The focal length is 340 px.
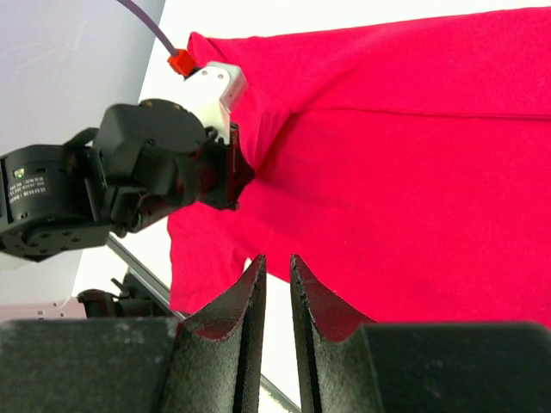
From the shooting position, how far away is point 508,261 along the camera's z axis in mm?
316

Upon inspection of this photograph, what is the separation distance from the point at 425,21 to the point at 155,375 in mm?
442

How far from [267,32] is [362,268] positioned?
1.232ft

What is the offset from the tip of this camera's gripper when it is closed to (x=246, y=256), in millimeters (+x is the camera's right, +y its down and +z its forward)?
(-52, 49, 356)

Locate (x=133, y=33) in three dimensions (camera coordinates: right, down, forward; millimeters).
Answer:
(-311, -373, 701)

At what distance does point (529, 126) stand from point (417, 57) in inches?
5.40

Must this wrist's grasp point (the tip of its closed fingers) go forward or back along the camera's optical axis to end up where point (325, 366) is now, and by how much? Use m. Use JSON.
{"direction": "back", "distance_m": 0.102}

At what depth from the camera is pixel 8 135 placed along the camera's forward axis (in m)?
0.609

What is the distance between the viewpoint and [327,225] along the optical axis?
431mm

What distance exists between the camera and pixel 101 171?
255 mm

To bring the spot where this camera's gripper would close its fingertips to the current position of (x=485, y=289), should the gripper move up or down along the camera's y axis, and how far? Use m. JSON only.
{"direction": "down", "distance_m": 0.058}

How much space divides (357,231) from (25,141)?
63.8 cm

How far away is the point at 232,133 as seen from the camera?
348 mm

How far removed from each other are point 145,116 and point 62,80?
0.544 meters

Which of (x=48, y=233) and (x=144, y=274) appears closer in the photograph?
(x=48, y=233)

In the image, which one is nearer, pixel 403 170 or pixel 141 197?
pixel 141 197

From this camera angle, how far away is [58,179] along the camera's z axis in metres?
0.250

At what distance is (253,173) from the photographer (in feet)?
1.502

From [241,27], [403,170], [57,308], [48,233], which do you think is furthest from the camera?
[241,27]

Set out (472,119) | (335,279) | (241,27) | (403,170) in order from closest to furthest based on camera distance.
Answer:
(472,119)
(403,170)
(335,279)
(241,27)

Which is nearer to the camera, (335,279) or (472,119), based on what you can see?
(472,119)

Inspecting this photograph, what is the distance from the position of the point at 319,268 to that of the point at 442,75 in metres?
0.261

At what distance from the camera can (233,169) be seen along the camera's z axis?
37.6 centimetres

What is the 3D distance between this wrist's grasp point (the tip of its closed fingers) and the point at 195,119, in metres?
0.161

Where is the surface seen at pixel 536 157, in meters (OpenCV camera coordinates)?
(0.233, -0.050, 0.307)

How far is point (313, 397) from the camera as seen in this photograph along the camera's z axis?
0.198 feet

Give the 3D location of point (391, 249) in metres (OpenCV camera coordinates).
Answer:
(0.123, 0.042, 0.383)
